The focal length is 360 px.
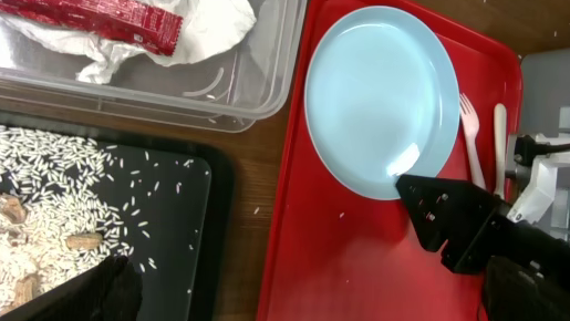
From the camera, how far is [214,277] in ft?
0.986

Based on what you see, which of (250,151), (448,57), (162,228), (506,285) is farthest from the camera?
(448,57)

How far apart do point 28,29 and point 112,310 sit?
21.7 centimetres

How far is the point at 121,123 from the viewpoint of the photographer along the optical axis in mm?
273

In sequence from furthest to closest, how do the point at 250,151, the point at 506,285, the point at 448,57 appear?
the point at 448,57
the point at 250,151
the point at 506,285

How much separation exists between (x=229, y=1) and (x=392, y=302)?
326mm

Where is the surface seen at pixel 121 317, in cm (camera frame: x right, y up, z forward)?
(-4.0, -3.8, 9.1)

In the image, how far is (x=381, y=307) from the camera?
1.200 ft

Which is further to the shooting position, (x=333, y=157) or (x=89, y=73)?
(x=333, y=157)

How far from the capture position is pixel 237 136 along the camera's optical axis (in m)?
0.307

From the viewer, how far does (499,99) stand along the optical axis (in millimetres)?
420

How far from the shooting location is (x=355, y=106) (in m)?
0.345

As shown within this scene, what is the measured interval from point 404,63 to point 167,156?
0.249 m

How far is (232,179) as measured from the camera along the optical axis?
0.304 metres

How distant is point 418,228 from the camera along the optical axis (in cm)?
29.9

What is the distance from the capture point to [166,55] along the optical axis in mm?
243

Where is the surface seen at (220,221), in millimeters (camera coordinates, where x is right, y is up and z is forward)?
(-52, -50, 301)

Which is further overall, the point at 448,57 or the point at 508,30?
the point at 508,30

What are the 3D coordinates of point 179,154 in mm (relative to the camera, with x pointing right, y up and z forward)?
(-81, 5, 287)

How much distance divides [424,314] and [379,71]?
0.880ft

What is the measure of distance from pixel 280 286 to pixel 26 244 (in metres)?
0.191

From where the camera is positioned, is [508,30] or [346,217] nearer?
[346,217]

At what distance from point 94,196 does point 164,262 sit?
0.071 meters
